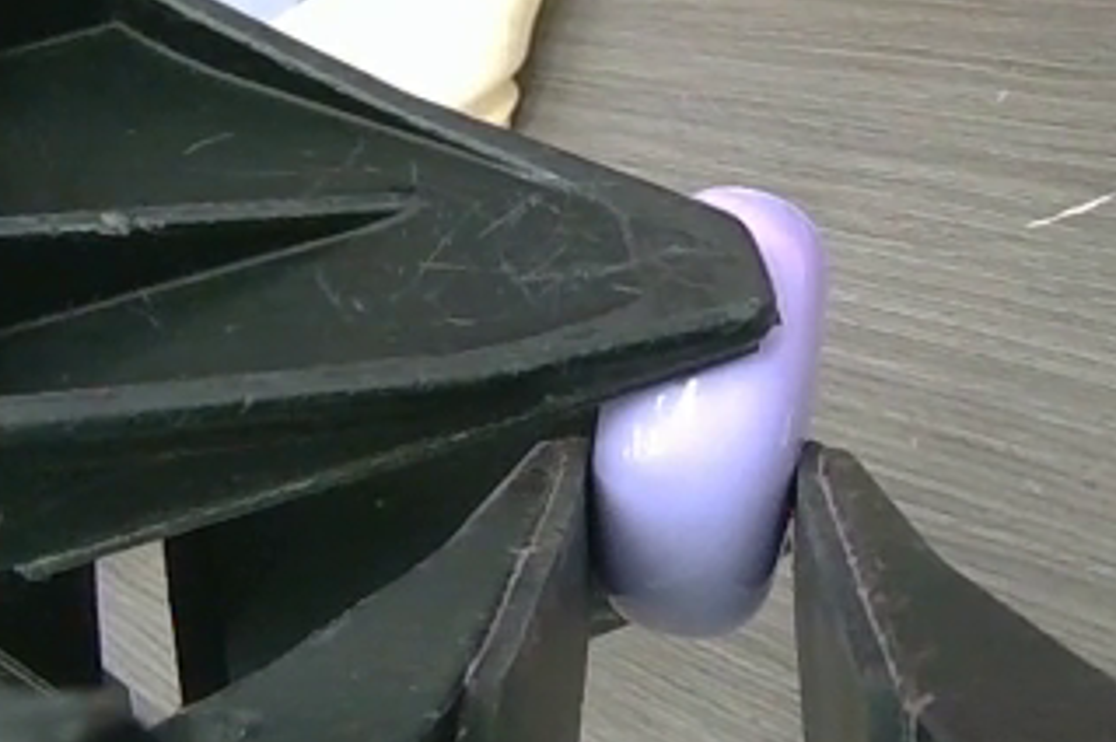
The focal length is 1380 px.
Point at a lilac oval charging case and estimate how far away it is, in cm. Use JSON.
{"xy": [697, 456], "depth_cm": 13.0}
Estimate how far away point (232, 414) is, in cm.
11.2
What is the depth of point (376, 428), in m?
0.12
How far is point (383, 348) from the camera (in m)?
0.12
